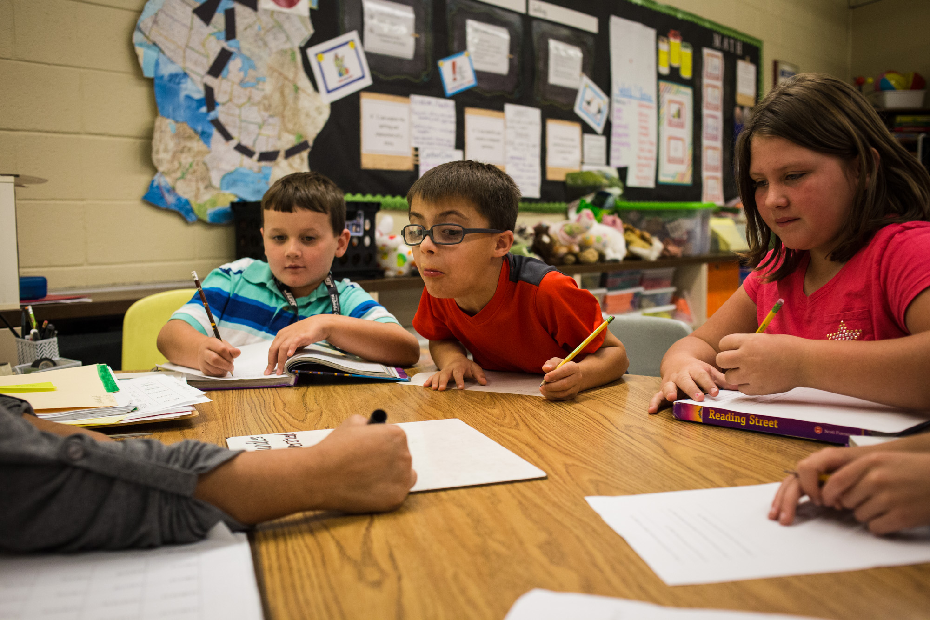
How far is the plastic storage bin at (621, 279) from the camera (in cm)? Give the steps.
Opposite edges: (602, 281), (641, 277)
True size ≈ 19.7 cm
Size in pixels = √((641 − 602)² + (281 − 277)²) = 39 px
Focal length ≈ 610 px
Distance = focal length × true size ÷ size in pixels = 610 × 19.7 ÷ 39 = 308.1 cm
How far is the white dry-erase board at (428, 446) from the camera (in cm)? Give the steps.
Opposite edges: (228, 438), (544, 476)
True size ≈ 36.5 cm
Size in pixels = √((544 − 228)² + (476 − 438)²) = 318 px
Distance = focal length × true size ÷ size in pixels = 610 × 36.5 ÷ 318 = 70.0 cm
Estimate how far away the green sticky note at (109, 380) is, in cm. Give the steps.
Opposite edges: (100, 363), (114, 392)
True size ≈ 5.2 cm
Size in pixels = √((114 − 100)² + (392 − 363)²) = 32 px
Distance = focal length × true size ÷ size in pixels = 610 × 5.2 ÷ 32 = 99.1 cm
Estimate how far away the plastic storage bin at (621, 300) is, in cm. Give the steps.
Opposite edges: (604, 298), (641, 293)
True size ≈ 18.7 cm
Size in pixels = √((641 − 604)² + (298 − 293)²) = 37 px
Distance = focal length × true size ÷ size in pixels = 610 × 18.7 ÷ 37 = 308.3 cm
